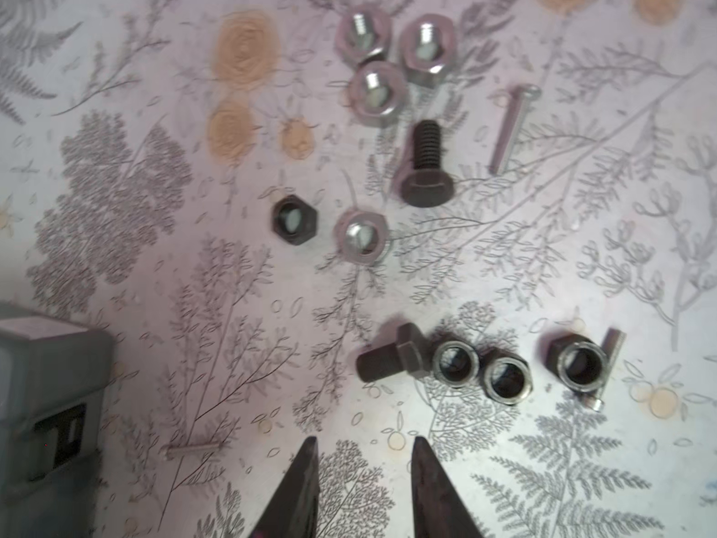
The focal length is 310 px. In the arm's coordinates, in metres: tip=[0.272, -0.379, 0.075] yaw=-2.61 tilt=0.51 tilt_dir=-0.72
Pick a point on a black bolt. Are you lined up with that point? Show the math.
Black bolt: at (392, 360)
Going straight down, the gripper lands at: (390, 381)
Offset right in the picture ≈ 0.002 m
Offset up in the picture ≈ 0.013 m
Picture right, in the arm's axes = (cos(yaw), sin(yaw)) = (cos(-2.61), sin(-2.61)) = (-0.862, -0.507)
Picture up, in the arm's axes = (-sin(yaw), cos(yaw)) = (0.507, -0.862)
Move = offset right × picture right + offset up × picture up = 0.002 × (-0.862, -0.507) + 0.013 × (0.507, -0.862) = (0.005, -0.012) m
Target = tip + move = (0.272, -0.379) + (0.005, -0.012) = (0.277, -0.391) m
Length of the move = √(0.005² + (-0.012)²) = 0.013 m
Lined up (within 0.02 m)? 0.013 < 0.02, so yes
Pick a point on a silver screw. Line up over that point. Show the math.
Silver screw: at (510, 129)
Going straight down, the gripper lands at: (390, 381)
Offset right in the picture ≈ 0.056 m
Offset up in the picture ≈ 0.113 m
Picture right, in the arm's axes = (cos(yaw), sin(yaw)) = (cos(-2.61), sin(-2.61)) = (-0.862, -0.507)
Picture up, in the arm's axes = (-sin(yaw), cos(yaw)) = (0.507, -0.862)
Move = offset right × picture right + offset up × picture up = 0.056 × (-0.862, -0.507) + 0.113 × (0.507, -0.862) = (0.009, -0.126) m
Target = tip + move = (0.272, -0.379) + (0.009, -0.126) = (0.281, -0.505) m
Length of the move = √(0.009² + (-0.126)²) = 0.126 m
Already lined up (within 0.02 m)? 0.126 ≥ 0.02, so no
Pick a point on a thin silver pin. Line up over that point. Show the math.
Thin silver pin: at (190, 449)
Going straight down, the gripper lands at: (390, 381)
Offset right in the picture ≈ -0.112 m
Offset up in the picture ≈ -0.041 m
Picture right, in the arm's axes = (cos(yaw), sin(yaw)) = (cos(-2.61), sin(-2.61)) = (-0.862, -0.507)
Picture up, in the arm's axes = (-sin(yaw), cos(yaw)) = (0.507, -0.862)
Move = offset right × picture right + offset up × picture up = -0.112 × (-0.862, -0.507) + (-0.041) × (0.507, -0.862) = (0.076, 0.092) m
Target = tip + move = (0.272, -0.379) + (0.076, 0.092) = (0.348, -0.287) m
Length of the move = √(0.076² + 0.092²) = 0.119 m
Already lined up (within 0.02 m)? 0.119 ≥ 0.02, so no
